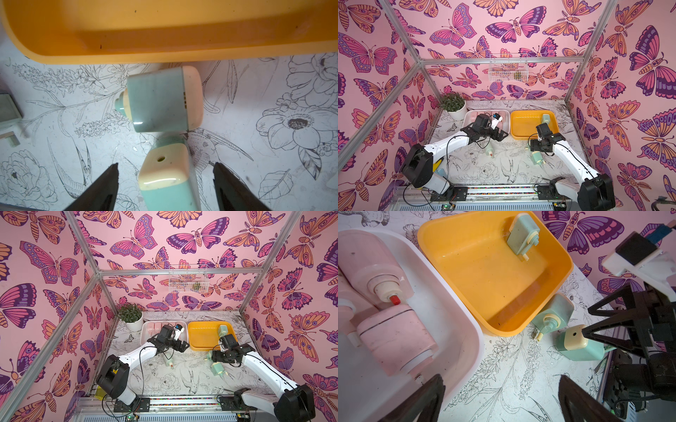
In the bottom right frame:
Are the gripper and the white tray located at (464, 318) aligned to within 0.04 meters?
Nope

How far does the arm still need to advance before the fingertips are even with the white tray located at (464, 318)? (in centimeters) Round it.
10 centimeters

